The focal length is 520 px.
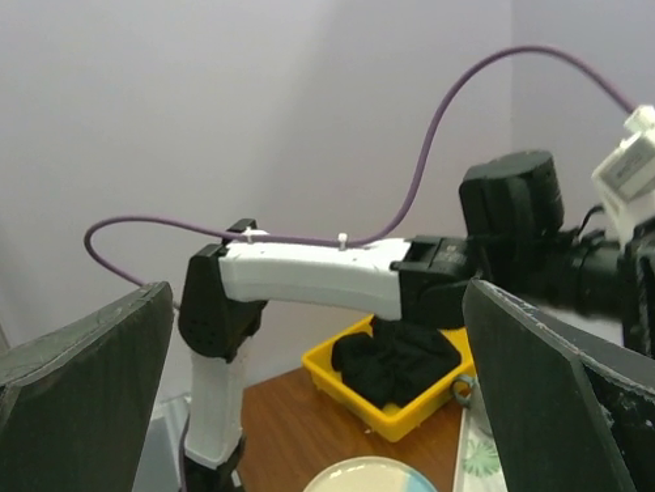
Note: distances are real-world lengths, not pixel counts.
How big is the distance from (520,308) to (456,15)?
973 mm

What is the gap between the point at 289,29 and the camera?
848 mm

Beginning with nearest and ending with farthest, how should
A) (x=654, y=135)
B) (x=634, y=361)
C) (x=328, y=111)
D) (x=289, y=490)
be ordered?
(x=634, y=361), (x=654, y=135), (x=289, y=490), (x=328, y=111)

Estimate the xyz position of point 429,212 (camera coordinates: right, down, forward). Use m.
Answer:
(0.216, -0.072, 1.096)

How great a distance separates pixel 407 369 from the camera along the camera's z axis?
2.921 feet

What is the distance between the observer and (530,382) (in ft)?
0.342

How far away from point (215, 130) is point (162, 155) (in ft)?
0.313

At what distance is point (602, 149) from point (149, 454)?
953mm

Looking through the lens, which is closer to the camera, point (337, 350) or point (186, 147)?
point (186, 147)

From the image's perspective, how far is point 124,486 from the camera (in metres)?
0.115

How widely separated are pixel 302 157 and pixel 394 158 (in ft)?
0.632

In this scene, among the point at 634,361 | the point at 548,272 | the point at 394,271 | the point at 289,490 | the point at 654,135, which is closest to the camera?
the point at 634,361

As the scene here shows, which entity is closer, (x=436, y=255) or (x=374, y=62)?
(x=436, y=255)

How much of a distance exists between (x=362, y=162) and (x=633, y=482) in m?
0.935

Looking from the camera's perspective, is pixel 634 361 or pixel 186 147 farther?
pixel 186 147

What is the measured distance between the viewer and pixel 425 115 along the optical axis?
1005 millimetres

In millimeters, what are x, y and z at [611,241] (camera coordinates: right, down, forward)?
(192, -3, 348)

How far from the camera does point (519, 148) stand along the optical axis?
3.607 ft

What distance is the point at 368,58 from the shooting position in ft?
3.010

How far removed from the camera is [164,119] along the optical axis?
2.689 feet

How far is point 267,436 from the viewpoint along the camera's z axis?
0.891m

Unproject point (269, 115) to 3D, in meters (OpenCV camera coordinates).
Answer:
(-0.100, -0.226, 0.883)

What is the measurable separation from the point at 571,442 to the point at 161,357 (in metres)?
0.102
